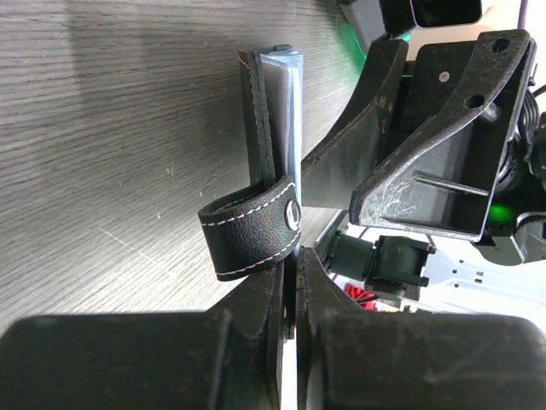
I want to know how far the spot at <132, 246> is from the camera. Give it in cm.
16.8 centimeters.
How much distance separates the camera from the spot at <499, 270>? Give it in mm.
439 millimeters.
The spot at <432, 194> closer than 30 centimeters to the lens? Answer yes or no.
Yes.
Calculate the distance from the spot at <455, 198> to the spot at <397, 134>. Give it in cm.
5.3 centimeters.
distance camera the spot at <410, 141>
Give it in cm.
15.4 centimeters.
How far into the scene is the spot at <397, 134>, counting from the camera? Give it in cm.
21.1 centimeters.
